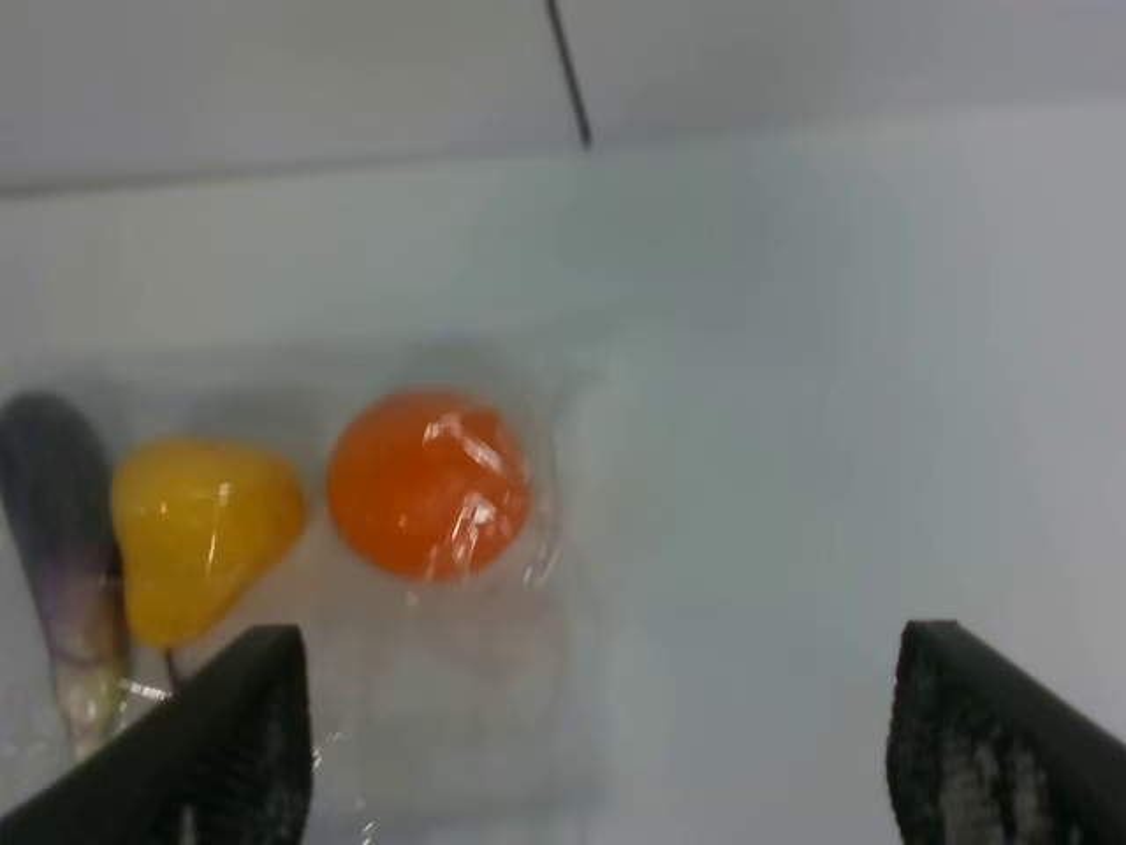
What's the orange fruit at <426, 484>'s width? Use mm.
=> 79 millimetres
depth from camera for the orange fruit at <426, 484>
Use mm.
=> 391 millimetres
